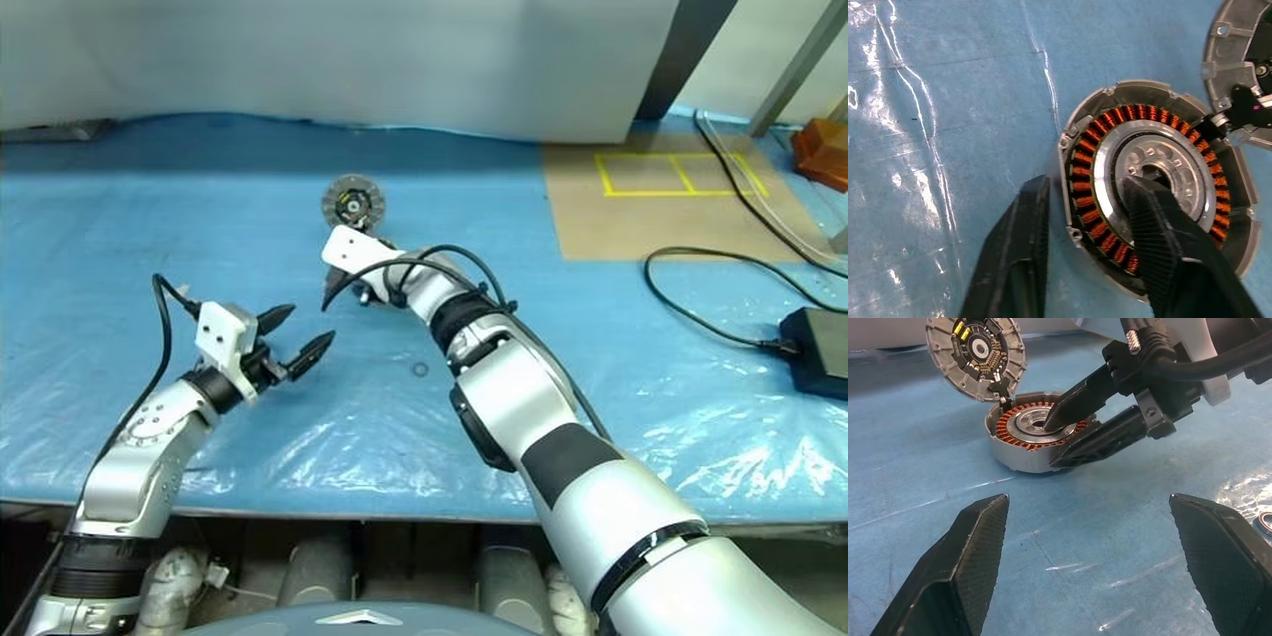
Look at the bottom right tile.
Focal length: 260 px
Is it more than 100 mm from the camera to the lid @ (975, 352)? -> Yes
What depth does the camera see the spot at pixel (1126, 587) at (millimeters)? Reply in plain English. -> Looks like 146 mm.
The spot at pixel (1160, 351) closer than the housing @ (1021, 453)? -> Yes
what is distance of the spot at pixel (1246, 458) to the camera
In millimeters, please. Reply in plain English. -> Roughly 240 mm from the viewpoint.
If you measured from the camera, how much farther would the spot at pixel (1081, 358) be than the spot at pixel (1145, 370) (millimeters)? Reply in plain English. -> Something like 357 mm.
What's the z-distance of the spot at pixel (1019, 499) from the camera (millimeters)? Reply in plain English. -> It's roughly 197 mm from the lens.
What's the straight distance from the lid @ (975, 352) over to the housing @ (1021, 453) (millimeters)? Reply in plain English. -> Roughly 109 mm in a straight line.
